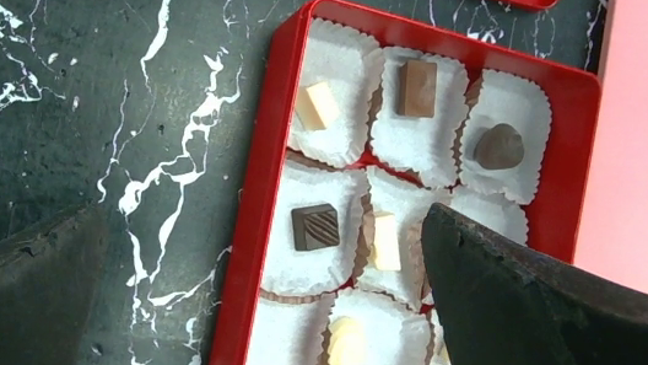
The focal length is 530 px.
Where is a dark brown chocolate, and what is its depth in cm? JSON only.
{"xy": [313, 220], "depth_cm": 32.4}
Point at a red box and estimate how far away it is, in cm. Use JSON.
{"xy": [571, 84], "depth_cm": 34.0}
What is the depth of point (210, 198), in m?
0.327
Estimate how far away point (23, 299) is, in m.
0.101
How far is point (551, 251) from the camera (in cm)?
34.1
